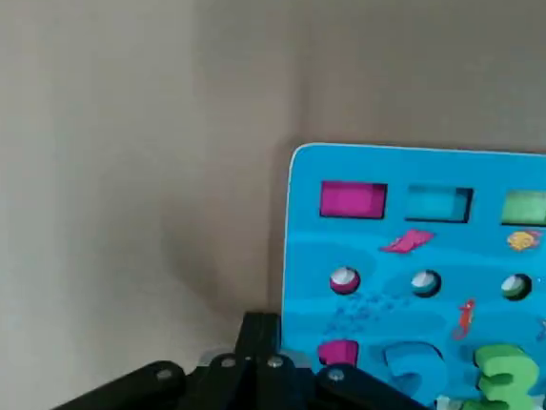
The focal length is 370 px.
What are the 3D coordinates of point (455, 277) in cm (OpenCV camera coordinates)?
(7.1, 2.8, 14.1)

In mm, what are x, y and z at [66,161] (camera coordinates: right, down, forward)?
(-78, -16, 141)

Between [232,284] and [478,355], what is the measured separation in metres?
0.104

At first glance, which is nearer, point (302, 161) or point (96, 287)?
point (302, 161)

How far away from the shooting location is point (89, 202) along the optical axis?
0.145 metres

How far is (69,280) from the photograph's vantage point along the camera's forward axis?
0.499 ft

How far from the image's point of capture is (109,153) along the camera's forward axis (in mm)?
140

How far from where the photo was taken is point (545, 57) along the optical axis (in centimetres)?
13.0

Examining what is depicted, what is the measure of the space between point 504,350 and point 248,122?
0.447 feet

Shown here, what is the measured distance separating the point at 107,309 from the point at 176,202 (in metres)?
0.056

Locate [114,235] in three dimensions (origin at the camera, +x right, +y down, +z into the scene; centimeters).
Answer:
(-6.3, 1.2, 14.7)

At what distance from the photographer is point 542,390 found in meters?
0.153

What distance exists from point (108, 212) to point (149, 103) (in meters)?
0.045

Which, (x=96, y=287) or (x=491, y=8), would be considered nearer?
(x=491, y=8)

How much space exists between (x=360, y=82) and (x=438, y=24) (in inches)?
1.30

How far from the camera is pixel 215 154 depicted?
0.458ft

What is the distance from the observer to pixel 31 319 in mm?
156

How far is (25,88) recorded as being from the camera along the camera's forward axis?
5.34 inches

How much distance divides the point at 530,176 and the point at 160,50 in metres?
0.141

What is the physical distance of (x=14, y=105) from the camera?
0.450 feet
